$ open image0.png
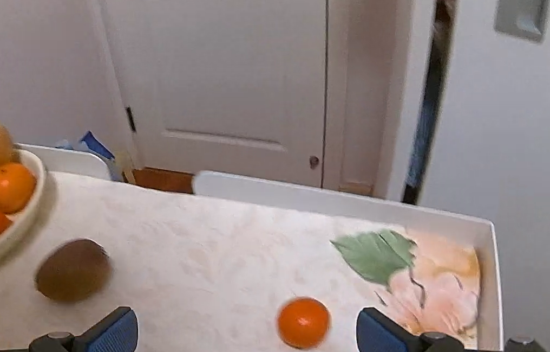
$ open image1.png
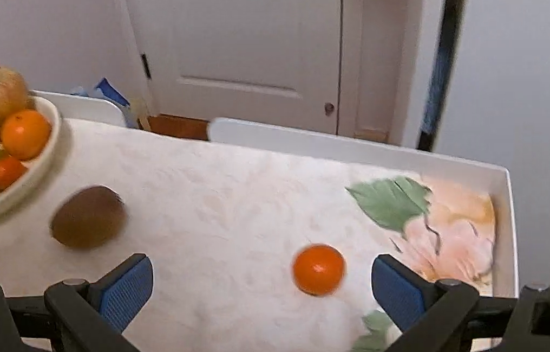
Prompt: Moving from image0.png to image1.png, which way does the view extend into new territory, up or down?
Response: Down

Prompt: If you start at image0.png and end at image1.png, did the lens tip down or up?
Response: Down

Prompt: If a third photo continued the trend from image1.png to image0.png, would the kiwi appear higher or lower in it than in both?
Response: Lower

